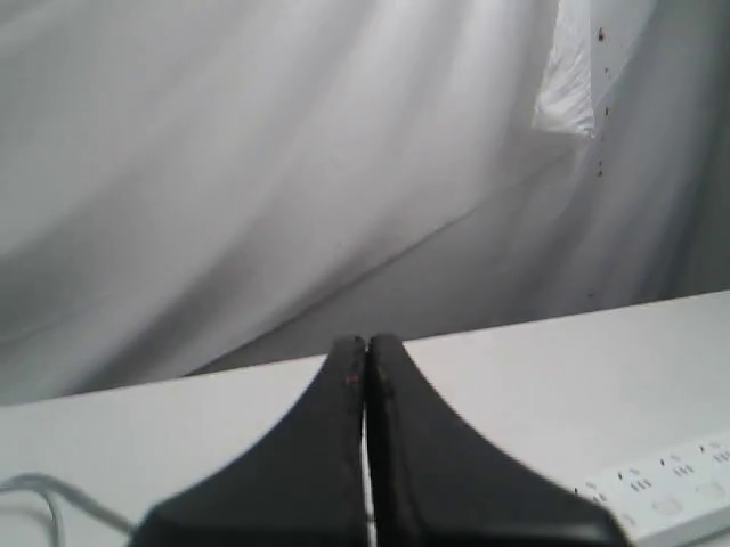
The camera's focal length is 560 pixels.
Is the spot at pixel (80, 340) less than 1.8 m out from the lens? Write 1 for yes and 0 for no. 1
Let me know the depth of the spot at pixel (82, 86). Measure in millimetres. 718 mm from the camera.
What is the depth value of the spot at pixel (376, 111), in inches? Maybe 33.1 in.
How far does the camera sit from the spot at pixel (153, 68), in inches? The camera is 28.8 in from the spot at pixel (153, 68).
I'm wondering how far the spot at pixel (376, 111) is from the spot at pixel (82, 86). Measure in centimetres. Approximately 39.5 cm.
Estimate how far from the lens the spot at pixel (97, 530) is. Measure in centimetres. The depth is 45.2 cm.
